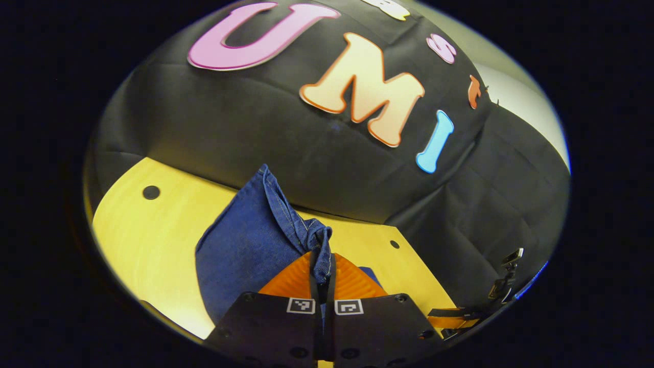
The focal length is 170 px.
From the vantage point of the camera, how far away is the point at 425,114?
31.2cm

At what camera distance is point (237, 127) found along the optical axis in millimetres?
264

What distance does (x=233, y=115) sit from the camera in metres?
0.24

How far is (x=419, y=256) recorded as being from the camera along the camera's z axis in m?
0.55

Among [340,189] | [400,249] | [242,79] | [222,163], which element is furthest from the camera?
[400,249]

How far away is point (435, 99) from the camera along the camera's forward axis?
0.933 ft

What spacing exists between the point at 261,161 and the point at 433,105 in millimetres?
443

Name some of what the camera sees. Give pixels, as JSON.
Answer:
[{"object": "jeans", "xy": [245, 250]}, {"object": "yellow wooden table", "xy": [138, 230]}]

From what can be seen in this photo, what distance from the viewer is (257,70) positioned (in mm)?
197

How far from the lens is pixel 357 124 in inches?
12.09

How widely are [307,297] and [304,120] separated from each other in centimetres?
30.1

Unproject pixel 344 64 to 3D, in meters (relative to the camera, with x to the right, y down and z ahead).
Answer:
(0.034, -0.254, 0.216)

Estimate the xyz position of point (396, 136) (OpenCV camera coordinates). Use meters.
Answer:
(0.164, -0.134, 0.339)

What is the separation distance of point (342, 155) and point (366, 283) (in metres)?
0.30

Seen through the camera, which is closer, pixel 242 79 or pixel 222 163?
pixel 242 79

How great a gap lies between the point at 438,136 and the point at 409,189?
21.1 centimetres

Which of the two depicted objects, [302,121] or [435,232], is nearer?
[302,121]

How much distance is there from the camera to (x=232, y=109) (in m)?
0.24
